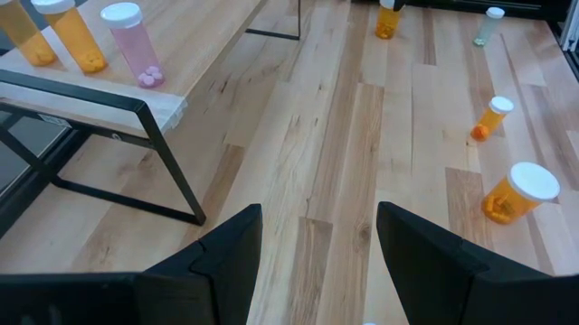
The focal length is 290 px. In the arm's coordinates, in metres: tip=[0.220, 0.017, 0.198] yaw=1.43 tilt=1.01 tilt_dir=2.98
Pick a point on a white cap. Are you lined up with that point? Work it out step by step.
White cap: pixel (534, 181)
Going straight down, the gripper lands at: (297, 323)
Offset right in the picture ≈ 0.240 m
Offset up in the picture ≈ 0.117 m
Picture right, in the arm's axes = (cos(yaw), sin(yaw)) = (cos(1.43), sin(1.43)) = (0.140, 0.990)
Picture up, in the arm's axes = (-sin(yaw), cos(yaw)) = (-0.990, 0.140)
Move = offset right * picture right + offset up * picture up = 0.240 * (0.140, 0.990) + 0.117 * (-0.990, 0.140) = (-0.082, 0.254) m
Goal = tip + move = (0.220, 0.017) + (-0.082, 0.254) = (0.138, 0.271) m
Length of the move = sqrt((-0.082)^2 + 0.254^2) = 0.267 m
Lined up (within 0.02 m)? 0.267 >= 0.02, so no
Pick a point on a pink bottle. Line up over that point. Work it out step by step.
Pink bottle: pixel (121, 14)
Going straight down, the gripper lands at: (297, 323)
Offset right in the picture ≈ -0.132 m
Offset up in the picture ≈ 0.160 m
Picture right, in the arm's axes = (cos(yaw), sin(yaw)) = (cos(1.43), sin(1.43)) = (0.140, 0.990)
Picture up, in the arm's axes = (-sin(yaw), cos(yaw)) = (-0.990, 0.140)
Move = offset right * picture right + offset up * picture up = -0.132 * (0.140, 0.990) + 0.160 * (-0.990, 0.140) = (-0.177, -0.108) m
Goal = tip + move = (0.220, 0.017) + (-0.177, -0.108) = (0.043, -0.091) m
Length of the move = sqrt((-0.177)^2 + (-0.108)^2) = 0.207 m
Lined up to begin with (within 0.02 m)? 0.207 >= 0.02, so no
